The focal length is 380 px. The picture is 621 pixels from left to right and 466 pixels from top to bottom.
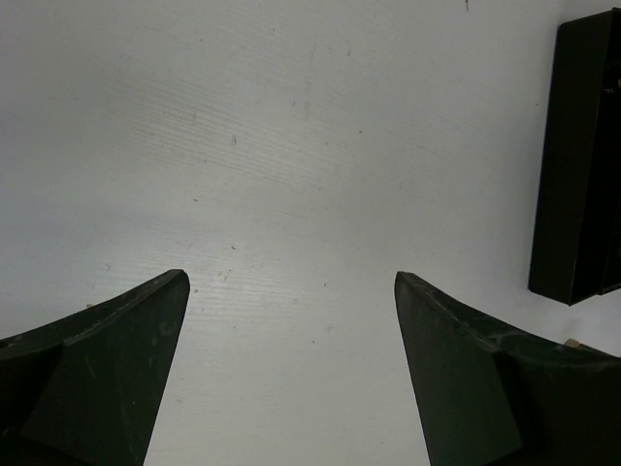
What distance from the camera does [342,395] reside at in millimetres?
384

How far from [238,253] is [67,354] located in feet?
0.738

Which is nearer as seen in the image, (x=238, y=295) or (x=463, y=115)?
(x=238, y=295)

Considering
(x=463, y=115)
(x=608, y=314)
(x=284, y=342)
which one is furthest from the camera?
(x=608, y=314)

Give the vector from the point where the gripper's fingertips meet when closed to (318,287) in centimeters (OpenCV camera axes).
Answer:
(1.9, 2.9, 19.3)

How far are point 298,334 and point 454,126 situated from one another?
25.3cm

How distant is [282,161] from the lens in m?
0.301

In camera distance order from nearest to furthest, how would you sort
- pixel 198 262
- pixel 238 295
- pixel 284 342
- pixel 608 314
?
pixel 198 262 → pixel 238 295 → pixel 284 342 → pixel 608 314

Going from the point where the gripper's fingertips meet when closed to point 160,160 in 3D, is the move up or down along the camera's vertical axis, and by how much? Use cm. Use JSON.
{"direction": "up", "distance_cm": 6.9}

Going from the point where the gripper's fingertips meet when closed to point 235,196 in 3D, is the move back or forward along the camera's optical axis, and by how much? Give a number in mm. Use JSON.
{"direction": "forward", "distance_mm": 140}

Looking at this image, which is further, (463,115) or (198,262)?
(463,115)

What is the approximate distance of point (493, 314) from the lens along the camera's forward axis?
0.472m

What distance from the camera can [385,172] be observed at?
0.349 meters

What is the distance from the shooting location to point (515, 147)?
425mm

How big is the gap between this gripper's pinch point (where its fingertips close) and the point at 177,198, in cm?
15.3

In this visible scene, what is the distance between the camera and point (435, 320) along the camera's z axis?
105 mm

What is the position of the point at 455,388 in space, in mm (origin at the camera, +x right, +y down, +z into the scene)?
(37, 37, 91)

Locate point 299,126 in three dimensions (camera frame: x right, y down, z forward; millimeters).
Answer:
(-3, -87, 301)

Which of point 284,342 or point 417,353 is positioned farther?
point 284,342

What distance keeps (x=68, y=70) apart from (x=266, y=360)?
25.8cm

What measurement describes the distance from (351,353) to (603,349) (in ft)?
1.757

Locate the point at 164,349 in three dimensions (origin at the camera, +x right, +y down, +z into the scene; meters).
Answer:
(-0.047, 0.038, 0.127)

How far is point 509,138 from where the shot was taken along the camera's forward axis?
0.418 metres

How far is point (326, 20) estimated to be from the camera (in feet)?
0.960

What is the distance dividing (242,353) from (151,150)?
17.7cm

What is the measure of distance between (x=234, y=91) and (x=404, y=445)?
42.6cm

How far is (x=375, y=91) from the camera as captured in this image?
0.326 meters
